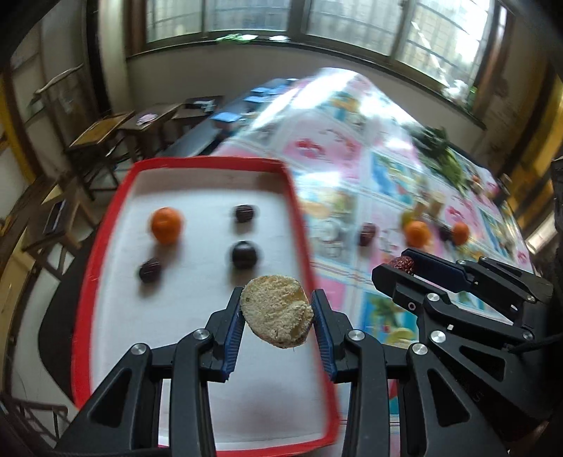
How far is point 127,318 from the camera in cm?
14.9

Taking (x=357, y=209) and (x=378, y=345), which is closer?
(x=378, y=345)

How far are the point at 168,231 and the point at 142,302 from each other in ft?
0.231

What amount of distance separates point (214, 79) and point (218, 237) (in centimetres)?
144.1

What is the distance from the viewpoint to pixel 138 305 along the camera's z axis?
0.519ft

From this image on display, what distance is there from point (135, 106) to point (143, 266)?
1.909m

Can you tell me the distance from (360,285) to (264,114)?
0.309 metres

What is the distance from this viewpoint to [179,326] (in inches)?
6.15

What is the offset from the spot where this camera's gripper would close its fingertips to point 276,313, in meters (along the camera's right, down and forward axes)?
(-0.001, 0.000, -0.034)

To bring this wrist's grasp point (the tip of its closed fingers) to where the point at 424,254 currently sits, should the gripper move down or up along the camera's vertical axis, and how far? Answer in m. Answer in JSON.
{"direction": "up", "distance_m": 0.023}

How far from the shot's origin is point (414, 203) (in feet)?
0.980

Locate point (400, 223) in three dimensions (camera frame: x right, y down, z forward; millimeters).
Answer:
(168, -20, 268)

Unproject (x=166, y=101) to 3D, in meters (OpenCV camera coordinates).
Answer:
(-0.862, -1.044, 1.255)

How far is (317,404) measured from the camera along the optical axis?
0.135 metres

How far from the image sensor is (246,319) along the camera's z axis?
0.315ft

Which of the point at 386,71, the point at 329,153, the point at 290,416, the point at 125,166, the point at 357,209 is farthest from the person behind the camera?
the point at 125,166

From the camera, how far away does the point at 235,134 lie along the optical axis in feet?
1.002

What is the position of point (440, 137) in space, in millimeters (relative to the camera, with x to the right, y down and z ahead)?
(417, -259, 403)

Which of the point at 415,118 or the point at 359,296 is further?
the point at 415,118

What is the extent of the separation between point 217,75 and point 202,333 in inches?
61.22

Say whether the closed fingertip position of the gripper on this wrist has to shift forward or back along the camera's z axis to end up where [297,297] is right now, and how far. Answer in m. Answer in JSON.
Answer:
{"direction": "back", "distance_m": 0.029}

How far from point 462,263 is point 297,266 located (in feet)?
0.484

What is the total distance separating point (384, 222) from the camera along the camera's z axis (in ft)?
0.869

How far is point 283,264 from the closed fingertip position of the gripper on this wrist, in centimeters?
7.9

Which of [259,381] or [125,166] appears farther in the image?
[125,166]

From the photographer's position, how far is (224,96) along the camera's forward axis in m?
1.218

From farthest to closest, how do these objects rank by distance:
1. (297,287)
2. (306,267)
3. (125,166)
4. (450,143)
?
(125,166)
(450,143)
(306,267)
(297,287)
